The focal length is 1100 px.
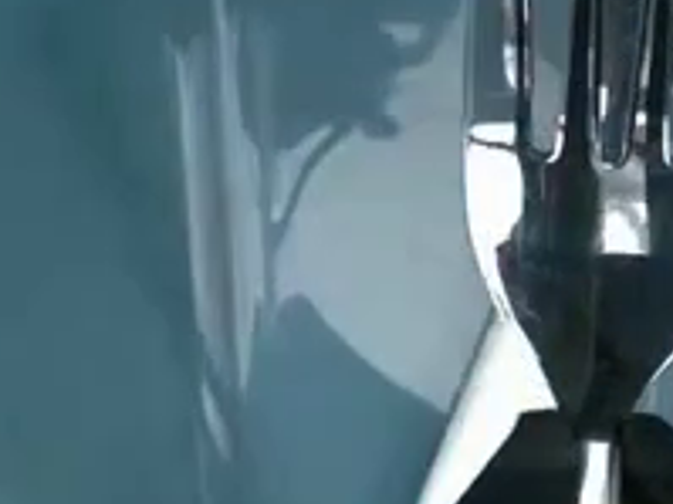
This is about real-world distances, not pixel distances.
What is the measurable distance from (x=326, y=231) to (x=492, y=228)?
0.049m

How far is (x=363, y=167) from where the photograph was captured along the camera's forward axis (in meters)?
0.145

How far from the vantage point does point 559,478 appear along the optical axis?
0.086 metres

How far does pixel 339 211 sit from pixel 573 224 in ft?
0.170

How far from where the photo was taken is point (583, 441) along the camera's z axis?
3.89 inches

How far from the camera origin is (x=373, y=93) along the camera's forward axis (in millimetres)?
140

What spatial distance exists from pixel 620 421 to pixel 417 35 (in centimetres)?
5.7

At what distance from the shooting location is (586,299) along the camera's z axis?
0.102m

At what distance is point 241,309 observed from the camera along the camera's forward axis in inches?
6.36

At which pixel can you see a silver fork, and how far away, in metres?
[600,191], 0.100 metres

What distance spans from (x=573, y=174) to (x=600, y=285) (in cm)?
1.1

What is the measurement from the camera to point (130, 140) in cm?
14.5

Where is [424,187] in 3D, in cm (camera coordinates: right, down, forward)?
(1.2, -0.8, 14.4)

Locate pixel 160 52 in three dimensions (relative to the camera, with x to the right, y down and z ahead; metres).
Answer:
(-0.021, -0.025, 0.143)

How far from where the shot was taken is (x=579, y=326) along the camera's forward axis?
4.03 inches
